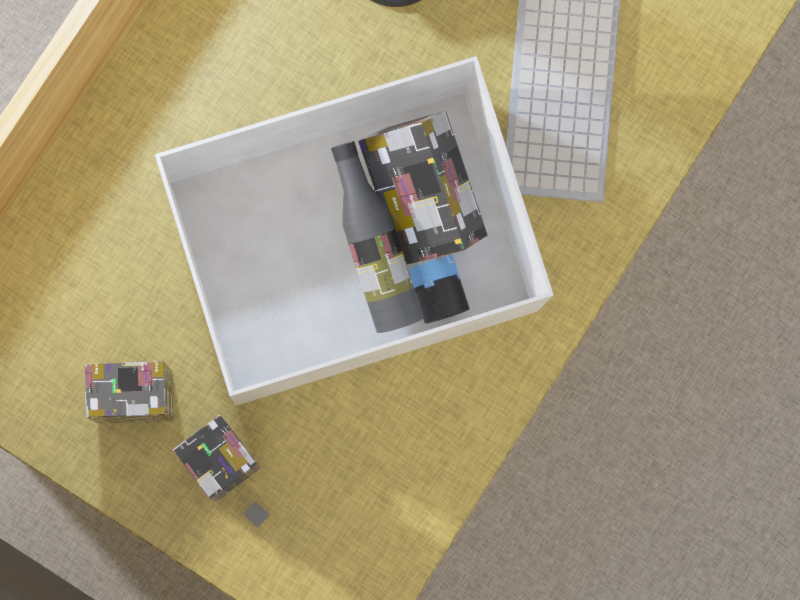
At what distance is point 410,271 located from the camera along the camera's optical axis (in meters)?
3.062

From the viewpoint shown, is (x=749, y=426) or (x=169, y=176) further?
(x=749, y=426)

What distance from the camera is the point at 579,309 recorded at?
3109 millimetres

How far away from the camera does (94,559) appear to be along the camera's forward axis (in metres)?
3.966

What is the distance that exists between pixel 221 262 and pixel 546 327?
42.1 centimetres

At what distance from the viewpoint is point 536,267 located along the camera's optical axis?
2932mm

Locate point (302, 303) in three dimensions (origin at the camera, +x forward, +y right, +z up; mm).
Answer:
(3095, -124, -4)

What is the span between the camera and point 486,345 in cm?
310.1

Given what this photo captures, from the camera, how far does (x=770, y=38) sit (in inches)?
124.04

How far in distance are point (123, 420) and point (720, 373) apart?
1.334m

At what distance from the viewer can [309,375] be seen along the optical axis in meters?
2.945

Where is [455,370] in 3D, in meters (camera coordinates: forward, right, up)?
(3.097, 0.070, -0.089)

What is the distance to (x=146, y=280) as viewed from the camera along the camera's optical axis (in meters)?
3.094

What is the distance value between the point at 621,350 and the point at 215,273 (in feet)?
3.656

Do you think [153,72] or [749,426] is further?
[749,426]

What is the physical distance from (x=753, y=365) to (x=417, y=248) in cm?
121.0
